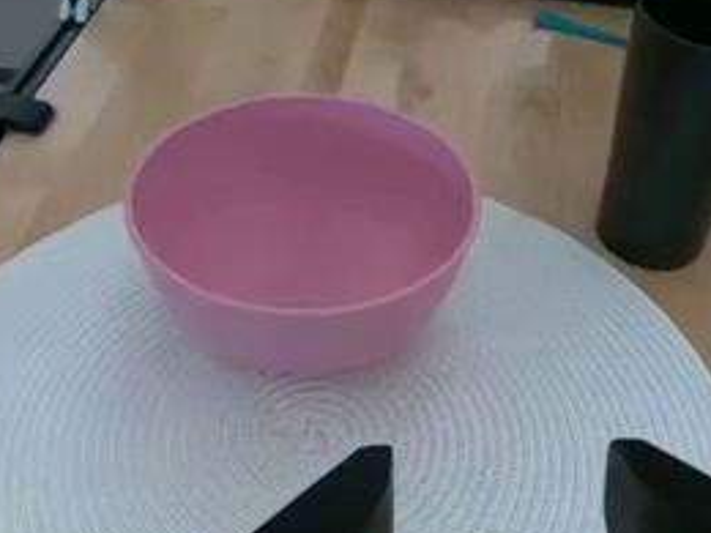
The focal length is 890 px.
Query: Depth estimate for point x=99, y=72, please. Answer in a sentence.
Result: I'd say 22.9 inches.
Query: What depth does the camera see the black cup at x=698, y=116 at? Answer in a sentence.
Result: It's 15.6 inches away.
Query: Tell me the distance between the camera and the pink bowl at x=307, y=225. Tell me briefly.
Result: About 17.5 inches from the camera.
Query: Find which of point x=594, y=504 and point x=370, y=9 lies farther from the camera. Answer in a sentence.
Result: My answer is point x=370, y=9.
